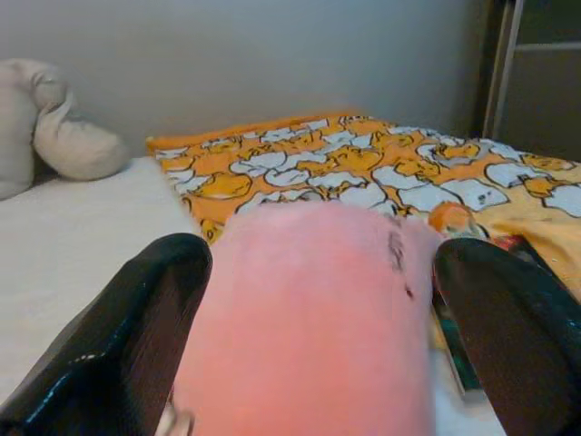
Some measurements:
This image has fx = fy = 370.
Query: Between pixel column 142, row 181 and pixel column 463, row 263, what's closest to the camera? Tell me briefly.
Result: Going with pixel column 463, row 263.
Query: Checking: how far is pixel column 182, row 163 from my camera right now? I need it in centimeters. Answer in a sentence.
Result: That's 98.6 centimetres.
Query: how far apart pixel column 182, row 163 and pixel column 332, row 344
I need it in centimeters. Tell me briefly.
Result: Roughly 85.6 centimetres.
